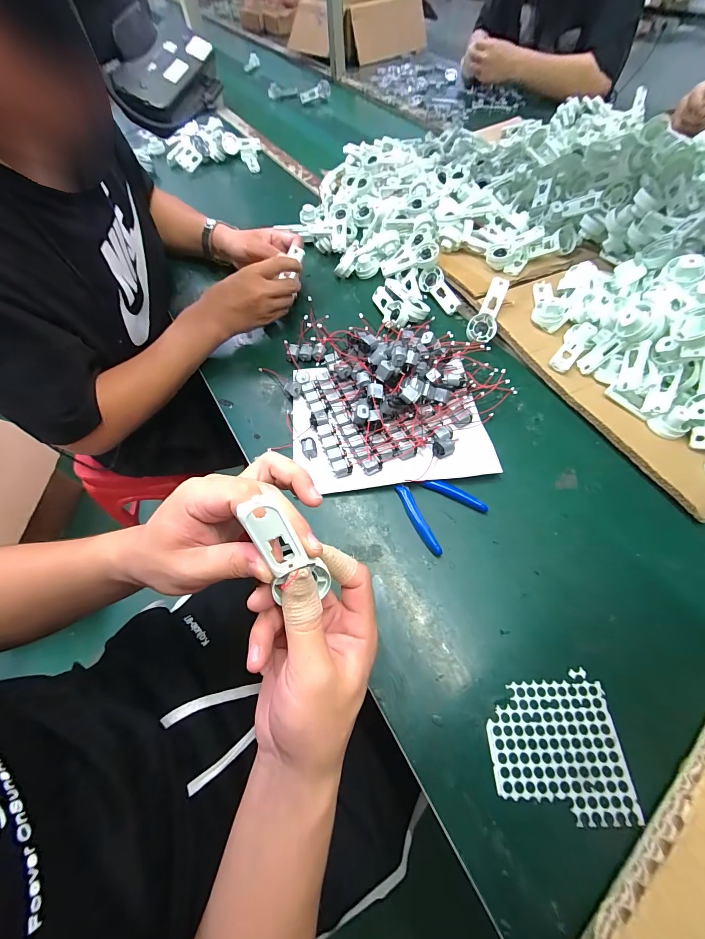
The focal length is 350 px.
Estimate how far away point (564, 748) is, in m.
0.290
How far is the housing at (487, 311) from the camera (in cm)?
51.2
